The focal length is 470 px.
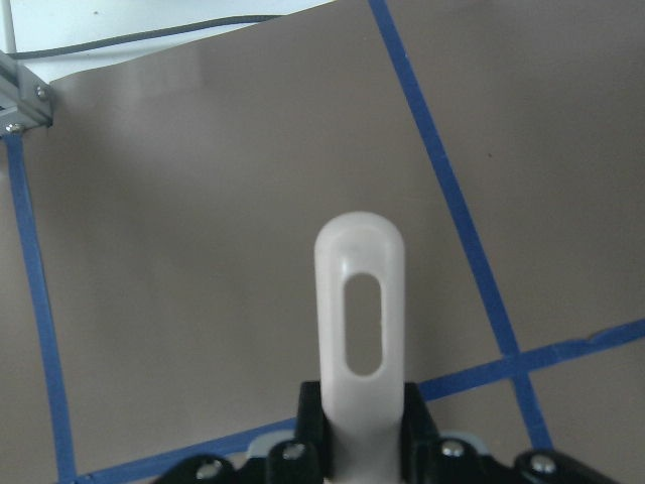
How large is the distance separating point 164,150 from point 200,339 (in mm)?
114

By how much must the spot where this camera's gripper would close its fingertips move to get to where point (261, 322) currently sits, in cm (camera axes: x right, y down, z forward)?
(-4.6, -1.5, 9.6)

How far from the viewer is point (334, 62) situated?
283 millimetres

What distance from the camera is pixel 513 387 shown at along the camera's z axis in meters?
0.239

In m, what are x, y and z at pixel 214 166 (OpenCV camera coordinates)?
(-0.065, -0.045, 0.276)

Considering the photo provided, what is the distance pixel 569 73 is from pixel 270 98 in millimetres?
175

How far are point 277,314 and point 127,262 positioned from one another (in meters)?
0.093

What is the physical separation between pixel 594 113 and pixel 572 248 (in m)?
0.080

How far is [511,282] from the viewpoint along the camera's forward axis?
0.818 ft

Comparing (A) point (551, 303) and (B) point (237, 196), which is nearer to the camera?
(A) point (551, 303)

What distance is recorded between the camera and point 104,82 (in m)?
0.294

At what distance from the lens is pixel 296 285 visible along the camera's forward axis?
0.258 metres

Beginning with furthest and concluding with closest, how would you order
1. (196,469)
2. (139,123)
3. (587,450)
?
(139,123) > (587,450) > (196,469)

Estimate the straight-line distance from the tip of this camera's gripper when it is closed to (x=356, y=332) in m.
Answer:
0.091

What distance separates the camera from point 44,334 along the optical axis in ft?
0.868

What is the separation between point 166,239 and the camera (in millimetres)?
270

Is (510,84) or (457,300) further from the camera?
(510,84)

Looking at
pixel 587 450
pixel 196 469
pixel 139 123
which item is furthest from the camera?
pixel 139 123

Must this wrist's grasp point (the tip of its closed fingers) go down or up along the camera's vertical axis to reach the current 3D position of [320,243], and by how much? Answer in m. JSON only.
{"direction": "up", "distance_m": 0.058}

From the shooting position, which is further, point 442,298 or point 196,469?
point 442,298

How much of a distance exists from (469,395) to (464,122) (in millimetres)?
151

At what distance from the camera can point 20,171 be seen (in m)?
0.286

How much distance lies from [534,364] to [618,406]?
0.044 metres

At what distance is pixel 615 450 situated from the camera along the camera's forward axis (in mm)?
229

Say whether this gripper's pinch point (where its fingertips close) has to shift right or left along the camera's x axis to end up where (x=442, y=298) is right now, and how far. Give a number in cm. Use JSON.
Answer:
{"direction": "right", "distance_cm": 5.1}

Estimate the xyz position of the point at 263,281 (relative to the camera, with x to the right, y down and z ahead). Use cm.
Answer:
(-3.4, 2.1, 26.0)

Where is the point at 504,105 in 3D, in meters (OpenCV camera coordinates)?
(0.104, -0.080, 0.269)
